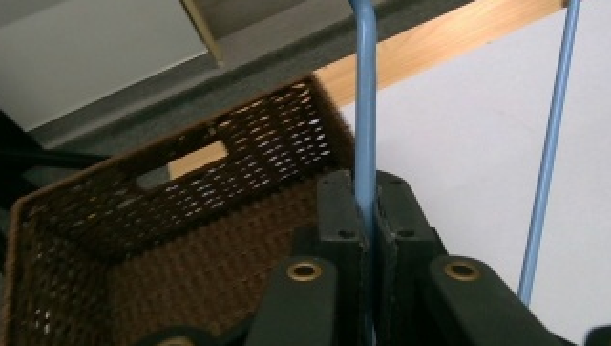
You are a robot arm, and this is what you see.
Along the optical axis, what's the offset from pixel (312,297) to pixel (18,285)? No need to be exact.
224 mm

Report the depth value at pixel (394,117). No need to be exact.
442 mm

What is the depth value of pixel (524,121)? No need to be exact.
401 mm

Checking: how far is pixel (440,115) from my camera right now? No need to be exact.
429 mm

